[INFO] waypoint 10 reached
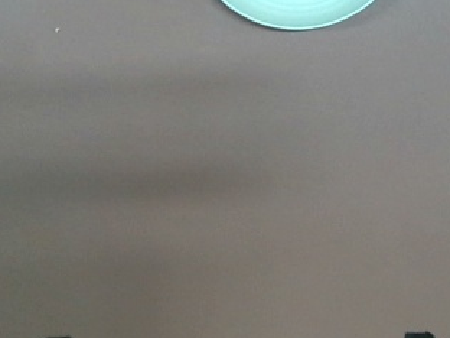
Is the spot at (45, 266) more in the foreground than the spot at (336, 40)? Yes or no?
No.
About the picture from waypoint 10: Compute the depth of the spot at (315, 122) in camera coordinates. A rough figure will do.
23 inches.
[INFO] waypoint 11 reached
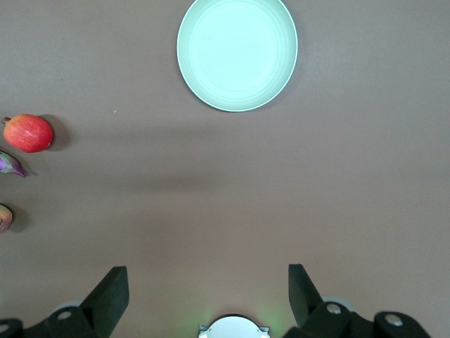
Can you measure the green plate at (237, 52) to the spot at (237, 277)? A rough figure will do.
20 inches.
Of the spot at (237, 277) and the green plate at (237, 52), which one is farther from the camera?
The spot at (237, 277).
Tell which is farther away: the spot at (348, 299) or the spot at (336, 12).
The spot at (348, 299).
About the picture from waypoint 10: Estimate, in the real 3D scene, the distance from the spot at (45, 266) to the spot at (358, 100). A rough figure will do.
16 inches.
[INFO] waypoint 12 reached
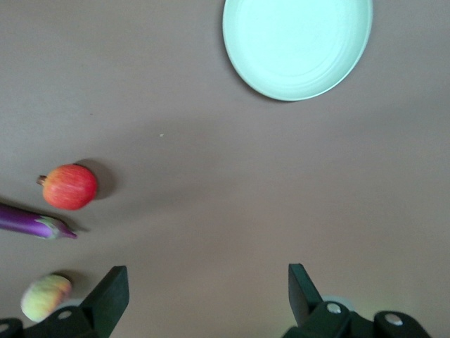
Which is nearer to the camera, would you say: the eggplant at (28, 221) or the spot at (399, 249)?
The eggplant at (28, 221).
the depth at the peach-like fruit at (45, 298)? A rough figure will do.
19 inches.
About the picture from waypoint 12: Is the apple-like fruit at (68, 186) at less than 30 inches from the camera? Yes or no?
Yes.
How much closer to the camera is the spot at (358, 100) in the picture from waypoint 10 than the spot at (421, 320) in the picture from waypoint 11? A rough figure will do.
4 inches.
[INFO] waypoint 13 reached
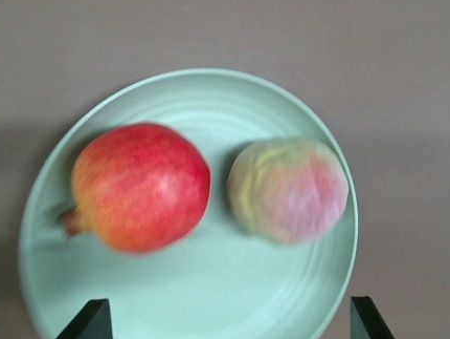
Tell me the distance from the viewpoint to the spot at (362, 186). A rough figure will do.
13 inches.
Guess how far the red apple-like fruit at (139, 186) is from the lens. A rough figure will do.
9 inches.
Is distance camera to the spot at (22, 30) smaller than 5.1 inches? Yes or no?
No.
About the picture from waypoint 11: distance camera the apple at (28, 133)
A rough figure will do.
21 inches.
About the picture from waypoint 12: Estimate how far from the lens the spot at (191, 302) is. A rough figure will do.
23 inches.
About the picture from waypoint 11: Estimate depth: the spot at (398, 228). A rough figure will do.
24 inches.
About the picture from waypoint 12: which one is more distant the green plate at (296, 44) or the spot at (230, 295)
The spot at (230, 295).
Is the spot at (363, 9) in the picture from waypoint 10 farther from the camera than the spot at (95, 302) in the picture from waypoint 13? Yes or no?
Yes.
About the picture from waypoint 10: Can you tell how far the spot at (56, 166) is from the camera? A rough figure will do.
25 inches.
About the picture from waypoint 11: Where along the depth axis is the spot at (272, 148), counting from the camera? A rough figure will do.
23 inches.
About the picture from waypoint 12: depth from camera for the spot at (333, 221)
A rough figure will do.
21 inches.
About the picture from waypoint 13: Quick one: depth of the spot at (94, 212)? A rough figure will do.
9 inches.
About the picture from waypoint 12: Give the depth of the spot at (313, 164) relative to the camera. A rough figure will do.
20 inches.
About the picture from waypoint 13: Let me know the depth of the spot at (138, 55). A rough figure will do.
11 inches.
